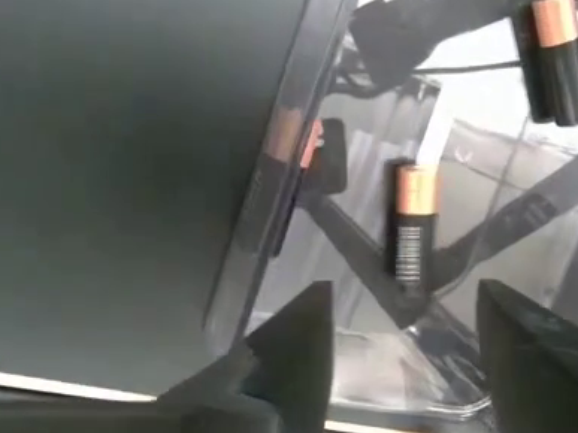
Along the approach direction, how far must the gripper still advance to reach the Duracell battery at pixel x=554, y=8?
10 cm
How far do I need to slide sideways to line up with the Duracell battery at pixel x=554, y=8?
6 cm to the right
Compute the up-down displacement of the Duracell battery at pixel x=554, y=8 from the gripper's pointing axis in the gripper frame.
7 cm up
